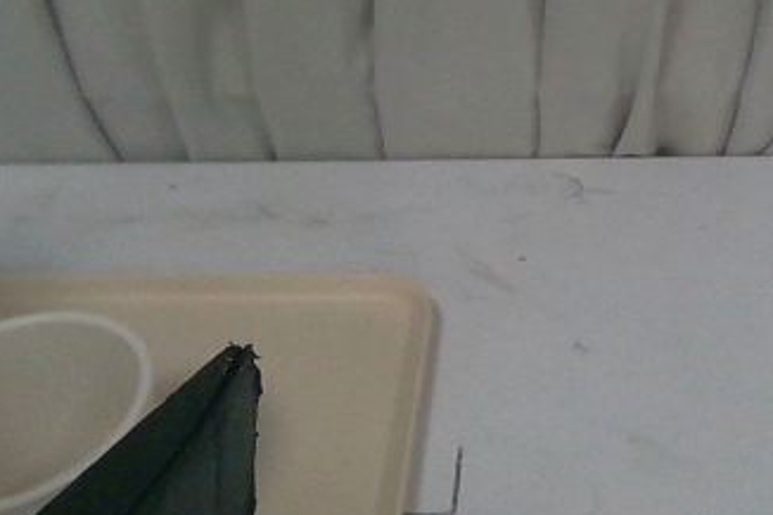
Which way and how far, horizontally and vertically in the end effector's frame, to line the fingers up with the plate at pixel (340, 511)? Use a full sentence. Aligning the claw with the plate at pixel (340, 511) in the gripper frame takes 86 mm left and 259 mm down.
